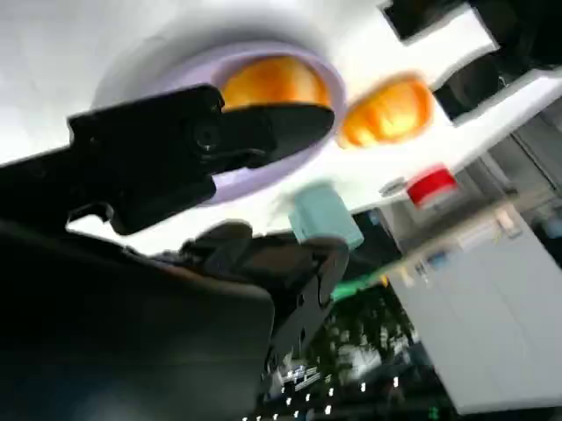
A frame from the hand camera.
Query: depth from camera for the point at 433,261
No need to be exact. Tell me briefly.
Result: 233 centimeters, roughly.
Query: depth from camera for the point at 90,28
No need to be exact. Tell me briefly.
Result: 18 centimeters, roughly.
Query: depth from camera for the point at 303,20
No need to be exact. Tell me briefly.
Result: 24 centimeters, roughly.
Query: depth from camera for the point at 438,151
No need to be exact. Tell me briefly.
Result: 60 centimeters, roughly.
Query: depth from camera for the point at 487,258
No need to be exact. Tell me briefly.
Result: 201 centimeters, roughly.
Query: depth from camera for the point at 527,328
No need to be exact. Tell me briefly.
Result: 190 centimeters, roughly.
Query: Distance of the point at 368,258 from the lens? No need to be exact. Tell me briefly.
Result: Estimated at 109 centimeters.
